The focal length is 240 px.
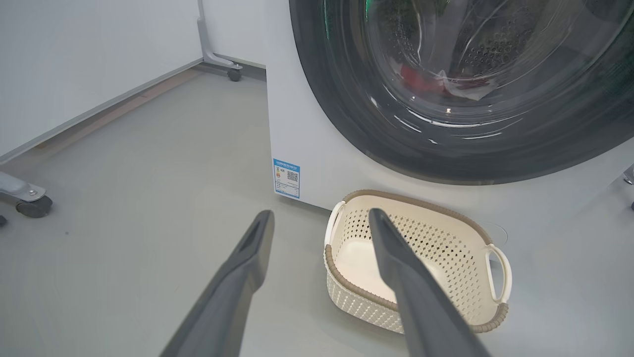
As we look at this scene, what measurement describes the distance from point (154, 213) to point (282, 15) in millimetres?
450

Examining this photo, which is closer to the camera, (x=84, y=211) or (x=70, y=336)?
(x=70, y=336)

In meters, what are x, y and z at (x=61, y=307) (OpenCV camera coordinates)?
(-0.407, 0.188, 0.358)

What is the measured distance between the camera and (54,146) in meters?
0.568

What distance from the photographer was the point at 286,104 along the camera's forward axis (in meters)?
0.453

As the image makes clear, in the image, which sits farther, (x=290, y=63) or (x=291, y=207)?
(x=291, y=207)

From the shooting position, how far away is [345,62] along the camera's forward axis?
364mm

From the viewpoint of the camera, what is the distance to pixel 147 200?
521 millimetres

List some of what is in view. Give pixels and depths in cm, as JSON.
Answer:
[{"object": "blue sticker", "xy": [287, 178], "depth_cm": 57.8}, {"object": "basket", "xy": [405, 202], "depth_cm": 49.0}, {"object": "washing machine door", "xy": [346, 114], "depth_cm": 40.1}, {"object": "caster", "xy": [232, 74], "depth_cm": 98.0}]

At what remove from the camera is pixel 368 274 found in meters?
0.500

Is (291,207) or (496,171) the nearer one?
(496,171)

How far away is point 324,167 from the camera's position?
525mm

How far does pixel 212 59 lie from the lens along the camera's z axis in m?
0.992

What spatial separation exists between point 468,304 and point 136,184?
701 millimetres

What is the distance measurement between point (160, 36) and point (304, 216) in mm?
824

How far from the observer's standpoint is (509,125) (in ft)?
1.149

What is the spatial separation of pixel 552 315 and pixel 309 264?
22.25 inches

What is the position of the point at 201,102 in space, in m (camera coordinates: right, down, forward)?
(-0.390, -0.290, 0.805)
